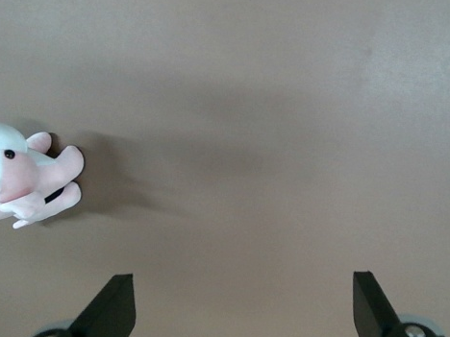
- The toy seen at [9, 180] - right of the hand or not?
= No
- Tell me how much farther the gripper must advance to line up with the toy seen at [9, 180]. [mm]
= 249
